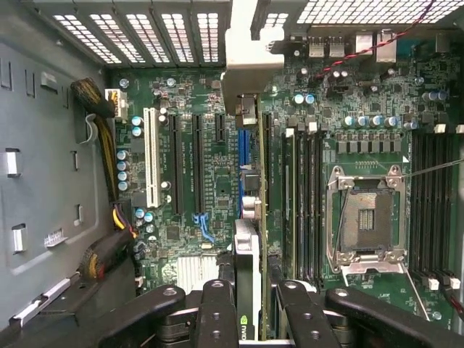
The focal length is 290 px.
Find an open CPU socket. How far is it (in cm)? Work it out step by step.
Location: (366, 213)
Edges: (365, 176), (365, 271)
Apparent size = 271 - 176 = 95 px
Actual size ~ 8.9 cm
Depth = focal length * actual size / apparent size = 290 * 8.9 / 95 = 27.2 cm
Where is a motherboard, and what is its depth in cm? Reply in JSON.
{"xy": [182, 109], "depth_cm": 26.0}
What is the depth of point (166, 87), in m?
0.26
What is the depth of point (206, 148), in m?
0.26
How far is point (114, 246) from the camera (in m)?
0.20
